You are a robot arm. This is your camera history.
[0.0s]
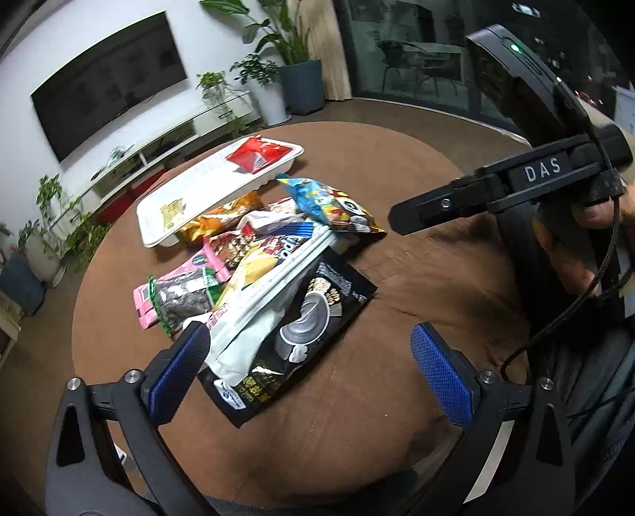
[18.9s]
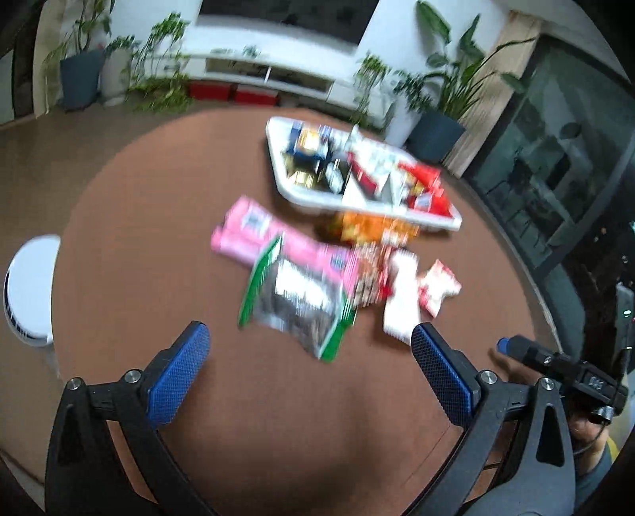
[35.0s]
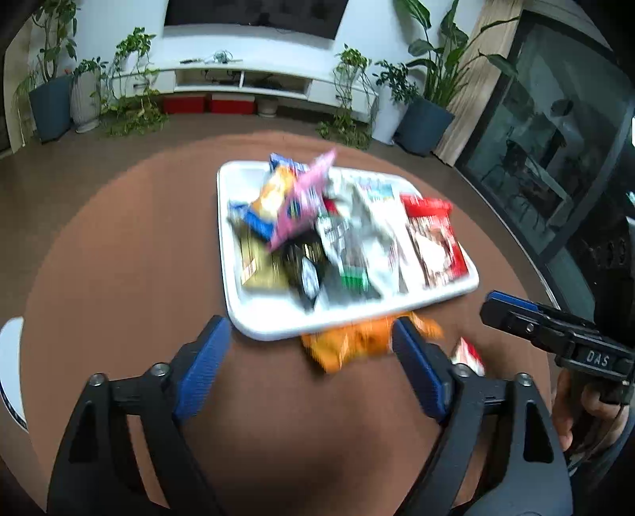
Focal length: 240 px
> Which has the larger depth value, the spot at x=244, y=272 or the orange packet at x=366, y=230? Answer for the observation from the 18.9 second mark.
orange packet at x=366, y=230
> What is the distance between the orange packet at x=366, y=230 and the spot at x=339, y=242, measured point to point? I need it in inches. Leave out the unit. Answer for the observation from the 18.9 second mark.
1.1
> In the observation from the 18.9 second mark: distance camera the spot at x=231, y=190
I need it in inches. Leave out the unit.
9.9
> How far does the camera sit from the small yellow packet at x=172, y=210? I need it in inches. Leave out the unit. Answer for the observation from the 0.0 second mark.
14.7
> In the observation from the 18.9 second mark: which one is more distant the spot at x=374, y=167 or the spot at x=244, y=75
spot at x=244, y=75
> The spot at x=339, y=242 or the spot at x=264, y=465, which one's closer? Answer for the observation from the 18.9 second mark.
spot at x=264, y=465
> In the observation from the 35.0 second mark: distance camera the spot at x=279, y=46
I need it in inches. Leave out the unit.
55.3
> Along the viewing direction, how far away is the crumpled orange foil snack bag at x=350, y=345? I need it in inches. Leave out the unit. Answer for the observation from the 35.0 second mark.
6.6
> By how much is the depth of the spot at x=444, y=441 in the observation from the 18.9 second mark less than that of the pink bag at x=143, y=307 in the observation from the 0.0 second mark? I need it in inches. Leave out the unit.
4.2
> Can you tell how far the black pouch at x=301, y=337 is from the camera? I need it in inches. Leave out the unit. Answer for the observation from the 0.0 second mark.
6.8
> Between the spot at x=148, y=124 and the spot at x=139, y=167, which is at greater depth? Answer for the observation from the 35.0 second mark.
spot at x=148, y=124
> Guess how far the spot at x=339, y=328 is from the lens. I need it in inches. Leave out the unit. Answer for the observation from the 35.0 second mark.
6.8
